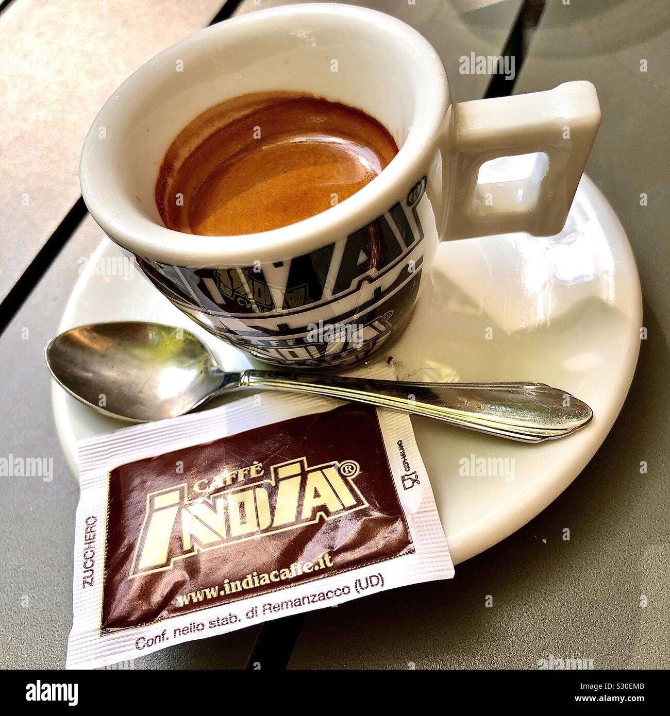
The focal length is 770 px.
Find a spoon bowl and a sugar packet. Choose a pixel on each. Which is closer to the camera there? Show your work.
Spoon bowl: at (133, 369), depth ~ 16.0 cm
Sugar packet: at (244, 522), depth ~ 13.8 cm
Depths: 13.8 < 16.0
Answer: sugar packet
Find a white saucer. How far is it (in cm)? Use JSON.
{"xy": [449, 340], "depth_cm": 15.8}
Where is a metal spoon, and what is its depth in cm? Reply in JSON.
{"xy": [195, 377], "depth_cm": 15.9}
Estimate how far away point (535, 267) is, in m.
0.162
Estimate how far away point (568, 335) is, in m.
0.150
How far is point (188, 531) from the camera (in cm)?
13.8
